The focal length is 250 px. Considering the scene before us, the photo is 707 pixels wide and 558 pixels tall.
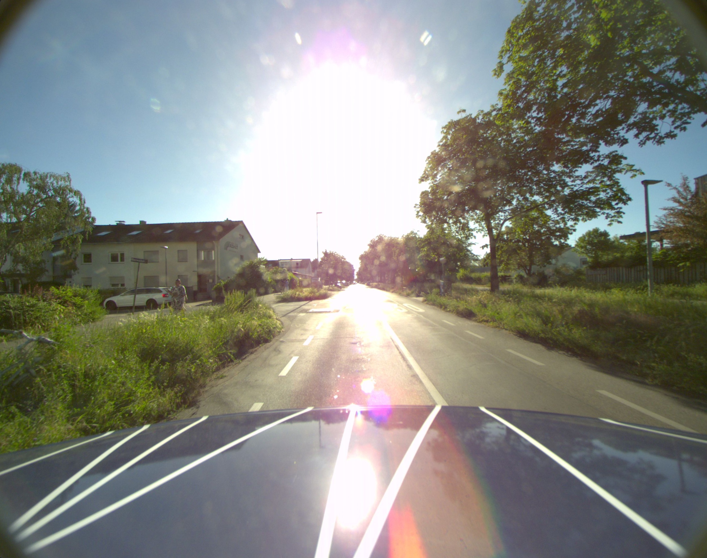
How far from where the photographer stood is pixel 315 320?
1044 centimetres

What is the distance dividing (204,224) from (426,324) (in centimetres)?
3284

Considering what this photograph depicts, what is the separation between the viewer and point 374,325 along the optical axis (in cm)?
888

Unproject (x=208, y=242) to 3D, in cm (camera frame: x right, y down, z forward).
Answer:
(-1632, -435, 2766)

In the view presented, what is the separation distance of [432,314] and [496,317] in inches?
122

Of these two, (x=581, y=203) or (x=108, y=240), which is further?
(x=108, y=240)

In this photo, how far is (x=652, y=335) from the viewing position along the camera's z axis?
480 cm

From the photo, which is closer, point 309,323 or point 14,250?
point 309,323

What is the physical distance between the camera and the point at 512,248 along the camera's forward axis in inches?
894

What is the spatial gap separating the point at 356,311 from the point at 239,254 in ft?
77.3

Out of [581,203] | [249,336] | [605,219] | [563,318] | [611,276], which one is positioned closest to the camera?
[249,336]

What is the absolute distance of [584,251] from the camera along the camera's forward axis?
63.8m

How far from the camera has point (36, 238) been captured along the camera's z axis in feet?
63.6

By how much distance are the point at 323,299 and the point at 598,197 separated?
59.6 ft

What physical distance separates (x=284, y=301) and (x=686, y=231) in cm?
2315

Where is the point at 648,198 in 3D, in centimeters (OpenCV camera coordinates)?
(1051, -297, 889)

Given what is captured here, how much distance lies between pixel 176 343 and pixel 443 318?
908 centimetres

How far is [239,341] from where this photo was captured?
215 inches

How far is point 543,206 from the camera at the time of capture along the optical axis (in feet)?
38.7

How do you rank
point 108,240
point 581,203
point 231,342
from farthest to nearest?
point 108,240, point 581,203, point 231,342

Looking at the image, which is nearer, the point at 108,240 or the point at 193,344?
the point at 193,344

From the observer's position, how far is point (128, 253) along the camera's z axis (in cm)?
2719

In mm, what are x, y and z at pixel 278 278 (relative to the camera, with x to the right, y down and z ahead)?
(-9282, -373, 30244)
